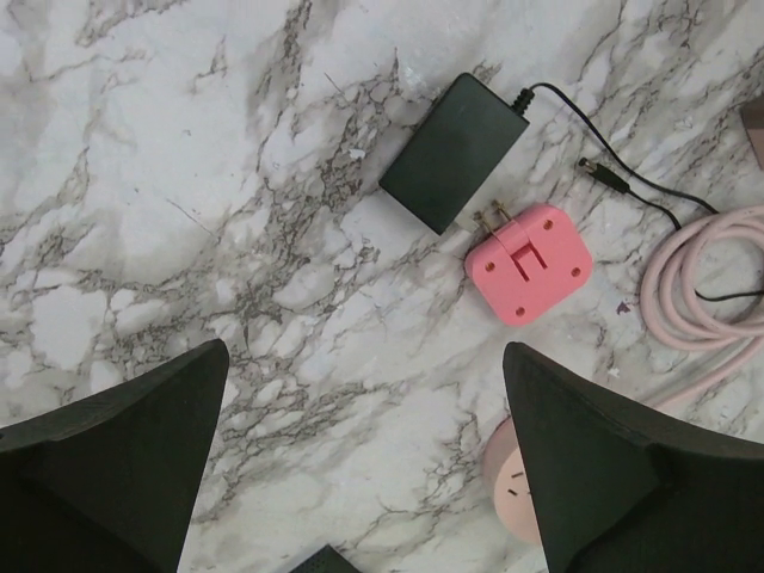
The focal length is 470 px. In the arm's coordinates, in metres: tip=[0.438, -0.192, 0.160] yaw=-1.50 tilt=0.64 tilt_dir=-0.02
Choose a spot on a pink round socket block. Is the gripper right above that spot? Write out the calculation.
Pink round socket block: pixel (516, 496)
Where the gripper would land: (358, 270)
Gap right in the picture: about 0.102 m
Gap up in the picture: about -0.149 m
Picture right, in the arm's axes = (cos(yaw), sin(yaw)) = (cos(-1.50), sin(-1.50)) = (0.071, -0.997)
Picture up, in the arm's axes = (-sin(yaw), cos(yaw)) = (0.997, 0.071)
Move = gap right * picture right + gap up * picture up = 0.102 * (0.071, -0.997) + (-0.149) * (0.997, 0.071) = (-0.141, -0.112) m
New position = tip + move = (0.438, -0.192) + (-0.141, -0.112) = (0.297, -0.304) m
Distance to move = sqrt((-0.141)^2 + (-0.112)^2) = 0.180 m
Lined up (within 0.02 m)? 0.180 >= 0.02, so no
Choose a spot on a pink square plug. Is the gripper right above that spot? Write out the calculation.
Pink square plug: pixel (529, 263)
Where the gripper would land: (358, 270)
Gap right in the picture: about 0.099 m
Gap up in the picture: about 0.006 m
Picture right, in the arm's axes = (cos(yaw), sin(yaw)) = (cos(-1.50), sin(-1.50)) = (0.071, -0.997)
Picture up, in the arm's axes = (-sin(yaw), cos(yaw)) = (0.997, 0.071)
Move = gap right * picture right + gap up * picture up = 0.099 * (0.071, -0.997) + 0.006 * (0.997, 0.071) = (0.013, -0.098) m
New position = tip + move = (0.438, -0.192) + (0.013, -0.098) = (0.451, -0.290) m
Distance to move = sqrt(0.013^2 + (-0.098)^2) = 0.099 m
Lined up (within 0.02 m)? 0.099 >= 0.02, so no
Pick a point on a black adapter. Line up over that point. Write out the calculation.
Black adapter: pixel (454, 152)
Where the gripper would land: (358, 270)
Gap right in the picture: about 0.049 m
Gap up in the picture: about 0.067 m
Picture right, in the arm's axes = (cos(yaw), sin(yaw)) = (cos(-1.50), sin(-1.50)) = (0.071, -0.997)
Picture up, in the arm's axes = (-sin(yaw), cos(yaw)) = (0.997, 0.071)
Move = gap right * picture right + gap up * picture up = 0.049 * (0.071, -0.997) + 0.067 * (0.997, 0.071) = (0.070, -0.044) m
New position = tip + move = (0.438, -0.192) + (0.070, -0.044) = (0.508, -0.236) m
Distance to move = sqrt(0.070^2 + (-0.044)^2) = 0.083 m
Already lined up (within 0.02 m)? 0.083 >= 0.02, so no
